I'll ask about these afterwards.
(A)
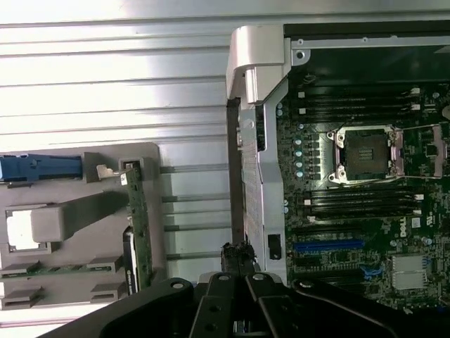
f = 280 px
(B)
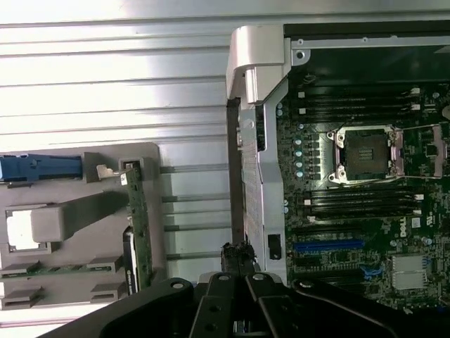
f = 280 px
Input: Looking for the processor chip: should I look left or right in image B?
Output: right
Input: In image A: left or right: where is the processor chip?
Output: right
